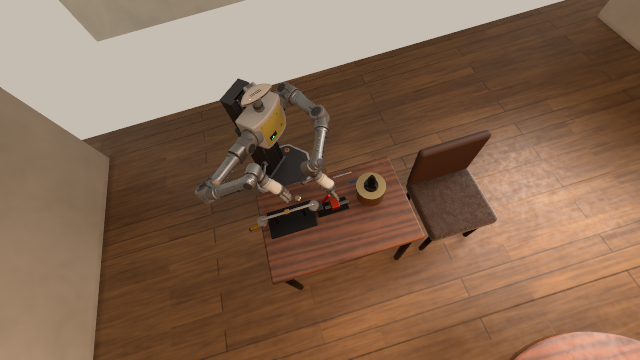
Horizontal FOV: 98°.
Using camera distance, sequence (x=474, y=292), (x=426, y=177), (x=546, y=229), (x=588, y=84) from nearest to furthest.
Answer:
(x=426, y=177) < (x=474, y=292) < (x=546, y=229) < (x=588, y=84)

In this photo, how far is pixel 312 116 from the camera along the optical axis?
5.388 ft

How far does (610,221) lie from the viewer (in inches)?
91.84

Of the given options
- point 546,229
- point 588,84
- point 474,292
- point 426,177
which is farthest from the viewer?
point 588,84

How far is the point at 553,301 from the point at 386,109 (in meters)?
2.208

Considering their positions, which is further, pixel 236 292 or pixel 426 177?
pixel 236 292

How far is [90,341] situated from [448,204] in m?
3.053

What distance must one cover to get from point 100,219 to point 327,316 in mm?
2412

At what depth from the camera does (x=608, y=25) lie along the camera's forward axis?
326.3 centimetres

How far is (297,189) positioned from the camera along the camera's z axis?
6.159 feet

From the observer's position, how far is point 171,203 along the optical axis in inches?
112.09

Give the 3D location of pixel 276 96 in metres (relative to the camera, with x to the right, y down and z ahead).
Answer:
(-0.282, -0.542, 1.818)

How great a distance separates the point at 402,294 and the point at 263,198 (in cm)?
136.7

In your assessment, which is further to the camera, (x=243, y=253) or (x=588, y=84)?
(x=588, y=84)

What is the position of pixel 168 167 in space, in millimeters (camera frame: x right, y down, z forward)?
(-1647, -136, 3047)

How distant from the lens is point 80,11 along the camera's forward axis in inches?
149.83

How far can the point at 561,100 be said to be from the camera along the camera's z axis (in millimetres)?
2896

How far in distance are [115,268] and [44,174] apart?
39.08 inches

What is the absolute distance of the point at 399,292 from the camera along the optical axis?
7.431 feet

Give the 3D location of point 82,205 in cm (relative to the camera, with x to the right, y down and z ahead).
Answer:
(-222.4, 23.9, 262.5)

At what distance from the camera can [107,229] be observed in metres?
2.794

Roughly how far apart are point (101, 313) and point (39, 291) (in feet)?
1.822

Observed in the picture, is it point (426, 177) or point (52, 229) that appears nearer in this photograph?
point (426, 177)
